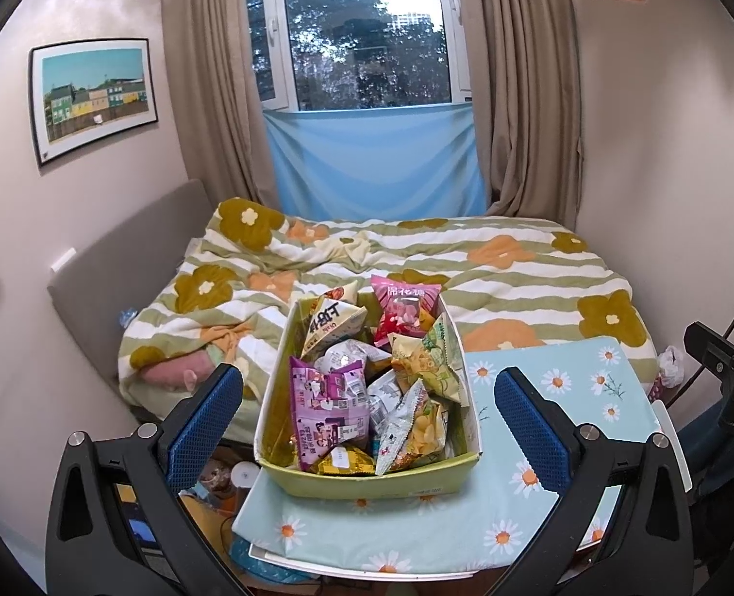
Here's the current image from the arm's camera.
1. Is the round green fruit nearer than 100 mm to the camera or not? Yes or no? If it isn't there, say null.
null
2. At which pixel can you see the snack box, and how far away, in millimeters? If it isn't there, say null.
(367, 485), 282 mm
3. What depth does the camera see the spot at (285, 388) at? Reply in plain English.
The depth of the spot at (285, 388) is 406 mm.
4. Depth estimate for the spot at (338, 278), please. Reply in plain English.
The depth of the spot at (338, 278) is 1134 mm.
